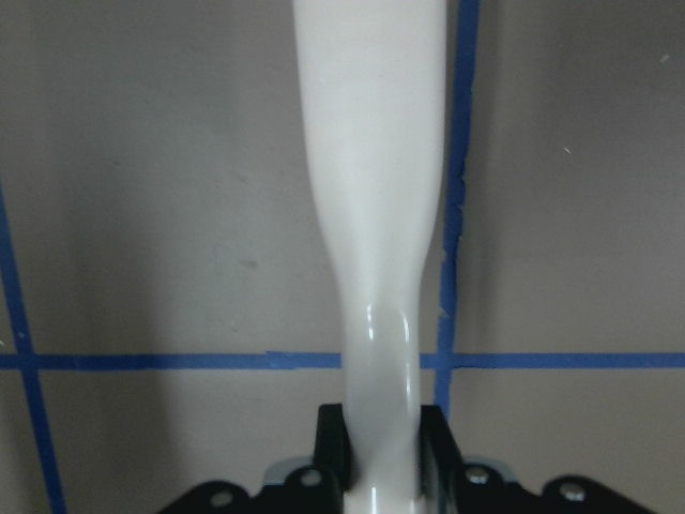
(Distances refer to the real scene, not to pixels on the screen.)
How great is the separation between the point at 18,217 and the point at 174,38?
125 mm

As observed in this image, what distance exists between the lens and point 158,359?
28.2 cm

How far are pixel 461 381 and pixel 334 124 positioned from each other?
8.02 inches

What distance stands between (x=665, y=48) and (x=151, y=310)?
29.7 centimetres

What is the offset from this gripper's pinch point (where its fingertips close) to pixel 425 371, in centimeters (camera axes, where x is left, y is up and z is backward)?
(-3.4, -0.8, -12.7)

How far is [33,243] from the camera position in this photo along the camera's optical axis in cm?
26.1

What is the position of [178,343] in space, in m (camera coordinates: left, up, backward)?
(0.096, -0.051, -0.279)

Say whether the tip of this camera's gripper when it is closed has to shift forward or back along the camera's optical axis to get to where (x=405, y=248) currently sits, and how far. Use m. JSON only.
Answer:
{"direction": "back", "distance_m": 0.022}

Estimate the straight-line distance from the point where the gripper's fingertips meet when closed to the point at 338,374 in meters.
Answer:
0.129

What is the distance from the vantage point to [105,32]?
0.763 feet

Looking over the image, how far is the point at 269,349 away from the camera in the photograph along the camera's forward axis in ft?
0.924

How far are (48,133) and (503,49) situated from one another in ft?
0.748

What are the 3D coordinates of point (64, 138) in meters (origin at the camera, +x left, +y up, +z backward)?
(0.142, 0.058, -0.246)

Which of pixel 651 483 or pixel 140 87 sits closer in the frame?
pixel 140 87

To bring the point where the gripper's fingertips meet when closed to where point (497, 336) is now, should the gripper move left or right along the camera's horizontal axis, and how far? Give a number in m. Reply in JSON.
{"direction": "right", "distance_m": 0.074}

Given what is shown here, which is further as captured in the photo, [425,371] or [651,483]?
[651,483]

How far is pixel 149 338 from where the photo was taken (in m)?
0.279

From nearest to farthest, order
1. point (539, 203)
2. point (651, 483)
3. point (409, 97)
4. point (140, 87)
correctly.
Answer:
1. point (409, 97)
2. point (140, 87)
3. point (539, 203)
4. point (651, 483)

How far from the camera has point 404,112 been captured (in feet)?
0.434

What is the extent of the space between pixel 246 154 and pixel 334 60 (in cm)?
13.0

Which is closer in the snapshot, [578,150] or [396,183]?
[396,183]

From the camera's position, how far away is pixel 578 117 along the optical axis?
25.0cm

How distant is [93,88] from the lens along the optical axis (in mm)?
240

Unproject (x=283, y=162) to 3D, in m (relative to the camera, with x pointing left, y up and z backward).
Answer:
(0.034, 0.047, -0.253)

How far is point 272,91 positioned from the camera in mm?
243

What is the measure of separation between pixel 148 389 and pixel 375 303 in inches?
8.09

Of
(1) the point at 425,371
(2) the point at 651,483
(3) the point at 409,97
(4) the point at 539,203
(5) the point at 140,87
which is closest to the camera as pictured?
(3) the point at 409,97
